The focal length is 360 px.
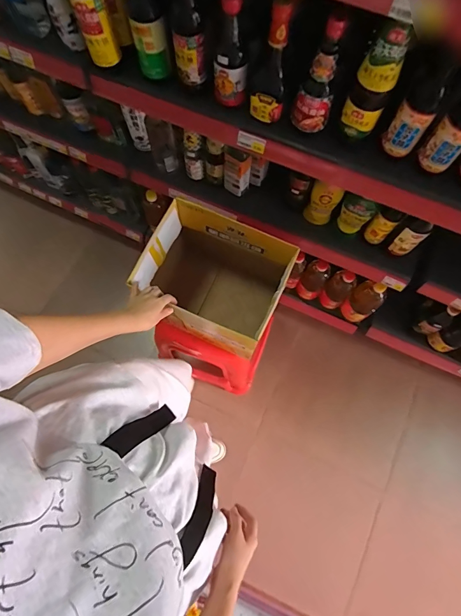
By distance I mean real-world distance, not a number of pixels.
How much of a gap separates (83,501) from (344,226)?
34.85 inches

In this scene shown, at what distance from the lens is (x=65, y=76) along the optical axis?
0.79 m

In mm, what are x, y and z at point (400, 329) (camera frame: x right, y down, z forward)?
(601, 76, 1269)

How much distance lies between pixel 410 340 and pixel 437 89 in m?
0.91

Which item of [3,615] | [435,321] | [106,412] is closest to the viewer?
[3,615]

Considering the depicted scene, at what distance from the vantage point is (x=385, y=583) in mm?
1413

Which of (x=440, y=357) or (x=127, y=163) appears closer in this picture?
(x=127, y=163)

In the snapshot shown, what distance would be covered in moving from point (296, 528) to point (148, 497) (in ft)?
3.62

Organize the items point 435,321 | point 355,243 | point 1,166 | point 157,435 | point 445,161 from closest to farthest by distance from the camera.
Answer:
point 157,435 < point 445,161 < point 355,243 < point 435,321 < point 1,166

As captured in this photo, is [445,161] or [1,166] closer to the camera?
[445,161]

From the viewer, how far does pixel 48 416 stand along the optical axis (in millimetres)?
442

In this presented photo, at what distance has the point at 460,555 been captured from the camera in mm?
1382

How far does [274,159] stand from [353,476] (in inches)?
43.04

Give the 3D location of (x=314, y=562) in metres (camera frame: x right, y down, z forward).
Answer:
(0.281, 0.846, 1.192)

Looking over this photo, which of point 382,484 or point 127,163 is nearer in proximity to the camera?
point 127,163

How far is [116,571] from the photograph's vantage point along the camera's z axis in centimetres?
28.0

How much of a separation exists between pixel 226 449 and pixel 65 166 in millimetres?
1127

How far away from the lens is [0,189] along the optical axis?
154.2cm

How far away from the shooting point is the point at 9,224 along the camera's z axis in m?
1.63

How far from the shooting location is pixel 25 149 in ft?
4.10

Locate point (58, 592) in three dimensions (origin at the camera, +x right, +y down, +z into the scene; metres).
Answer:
(-0.114, 0.189, 0.238)

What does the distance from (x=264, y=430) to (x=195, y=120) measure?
1055mm

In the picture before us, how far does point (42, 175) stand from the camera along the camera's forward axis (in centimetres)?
137.1
